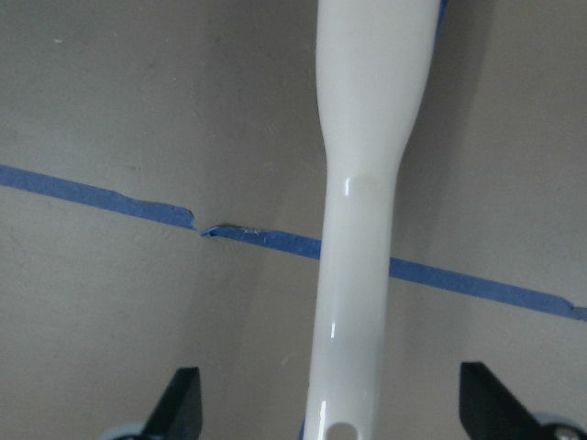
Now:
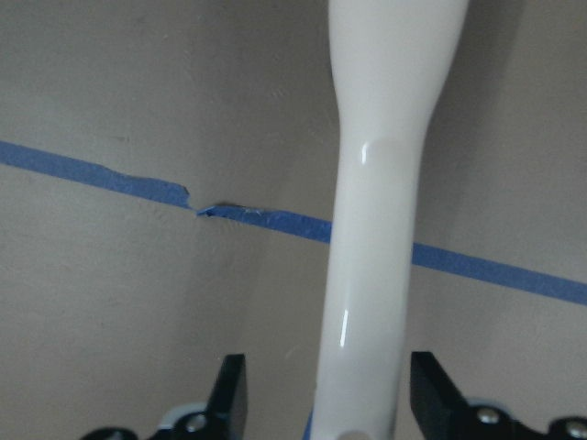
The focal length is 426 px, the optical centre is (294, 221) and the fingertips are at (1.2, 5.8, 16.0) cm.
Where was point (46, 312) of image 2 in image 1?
[60, 324]
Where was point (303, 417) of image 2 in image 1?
[298, 420]
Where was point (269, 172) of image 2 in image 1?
[266, 197]
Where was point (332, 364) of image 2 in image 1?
[322, 364]
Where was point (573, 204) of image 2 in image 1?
[535, 224]
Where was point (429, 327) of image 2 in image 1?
[413, 335]
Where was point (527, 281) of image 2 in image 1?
[498, 292]
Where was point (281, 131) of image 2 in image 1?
[276, 161]
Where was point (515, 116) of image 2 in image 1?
[481, 147]
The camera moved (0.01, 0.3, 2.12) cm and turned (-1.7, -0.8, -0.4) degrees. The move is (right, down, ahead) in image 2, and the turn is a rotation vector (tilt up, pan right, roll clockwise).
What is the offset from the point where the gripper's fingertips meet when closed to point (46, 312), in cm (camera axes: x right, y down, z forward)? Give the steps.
Match in image 1: (60, 324)
Lens distortion: small
With the camera's turn undone = (60, 324) rotated by (1.7, 0.8, 0.4) degrees = (69, 308)
Disparity in x = 69 - 46 = 23 px
Pixels from centre = 69 - 294 = -225 px
Depth = (focal length * move right - pixels from centre * move ahead) / disparity = (426 * 0.01 - (-225) * 2.12) / 23 = (4.26 - (-477)) / 23 = 481.26 / 23 = 20.9 cm
Right of the camera = (x - centre x) * depth / focal length = (46 - 294) * 20.9 / 426 = -12.2 cm
Down from the camera = (y - centre y) * depth / focal length = (312 - 221) * 20.9 / 426 = 4.5 cm
Offset = (right, down, depth) - fingertips = (-12.2, 4.5, 20.9) - (1.2, 5.8, 16.0) = (-13.4, -1.3, 4.9) cm
Between the fingers? no
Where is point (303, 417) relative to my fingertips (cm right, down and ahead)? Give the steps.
Match in image 1: (298, 420)
Lens distortion: small
With the camera's turn undone = (298, 420) rotated by (1.7, 0.8, 0.4) degrees = (303, 405)
Disparity in y = 405 - 417 = -12 px
Pixels from centre = 405 - 221 = 184 px
Depth = (focal length * move down - pixels from centre * move ahead) / disparity = (426 * 0.3 - 184 * 2.12) / (-12) = (127.8 - 390.08) / (-12) = -262.28 / (-12) = 21.9 cm
Right of the camera = (x - centre x) * depth / focal length = (303 - 294) * 21.9 / 426 = 0.5 cm
Down from the camera = (y - centre y) * depth / focal length = (417 - 221) * 21.9 / 426 = 10.1 cm
Offset = (right, down, depth) - fingertips = (0.5, 10.1, 21.9) - (1.2, 5.8, 16.0) = (-0.7, 4.3, 5.9) cm
Between the fingers? no
